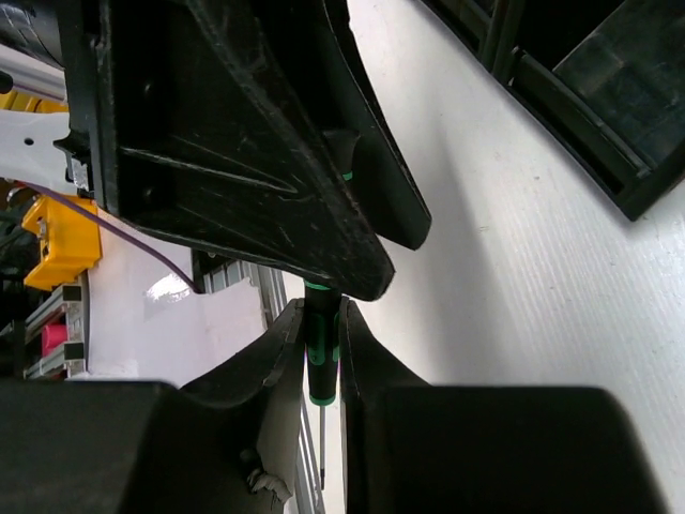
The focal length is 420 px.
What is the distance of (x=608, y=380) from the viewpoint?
0.751 feet

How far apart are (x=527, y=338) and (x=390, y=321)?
0.337 ft

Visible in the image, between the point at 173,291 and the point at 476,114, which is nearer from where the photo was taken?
the point at 476,114

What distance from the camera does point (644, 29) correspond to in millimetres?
226

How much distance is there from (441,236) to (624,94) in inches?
5.29

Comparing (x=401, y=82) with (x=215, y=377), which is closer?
(x=215, y=377)

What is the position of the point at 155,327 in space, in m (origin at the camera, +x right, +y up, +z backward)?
(-0.259, -0.088, -0.577)

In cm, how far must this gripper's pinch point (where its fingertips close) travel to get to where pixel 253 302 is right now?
29.9

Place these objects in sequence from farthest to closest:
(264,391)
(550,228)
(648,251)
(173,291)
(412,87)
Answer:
(173,291)
(412,87)
(550,228)
(648,251)
(264,391)

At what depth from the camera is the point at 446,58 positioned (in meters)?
0.310

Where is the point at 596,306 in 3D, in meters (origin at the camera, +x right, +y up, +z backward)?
(0.144, -0.025, -0.235)

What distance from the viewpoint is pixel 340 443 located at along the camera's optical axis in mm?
349

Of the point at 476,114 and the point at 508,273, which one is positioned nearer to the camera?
the point at 508,273

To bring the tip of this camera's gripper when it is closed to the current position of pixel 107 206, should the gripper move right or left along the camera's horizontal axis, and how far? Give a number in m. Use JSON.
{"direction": "left", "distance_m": 0.062}

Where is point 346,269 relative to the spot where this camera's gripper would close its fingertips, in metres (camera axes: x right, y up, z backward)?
(0.007, 0.015, 0.034)

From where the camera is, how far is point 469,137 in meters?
0.294

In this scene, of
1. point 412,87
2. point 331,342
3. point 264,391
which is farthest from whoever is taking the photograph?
point 412,87

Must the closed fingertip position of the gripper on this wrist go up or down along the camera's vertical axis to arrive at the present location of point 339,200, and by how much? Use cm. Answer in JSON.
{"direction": "up", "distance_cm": 3.3}

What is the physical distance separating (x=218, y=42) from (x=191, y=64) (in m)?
0.020

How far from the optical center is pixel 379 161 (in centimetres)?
14.0

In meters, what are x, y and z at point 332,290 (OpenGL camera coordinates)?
(-0.003, -0.009, -0.138)

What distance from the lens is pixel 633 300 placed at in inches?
8.81

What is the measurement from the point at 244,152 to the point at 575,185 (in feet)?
0.699

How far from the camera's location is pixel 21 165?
1.138ft

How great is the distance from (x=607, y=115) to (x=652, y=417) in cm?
16.5

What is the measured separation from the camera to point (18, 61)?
580 mm

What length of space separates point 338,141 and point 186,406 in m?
0.109
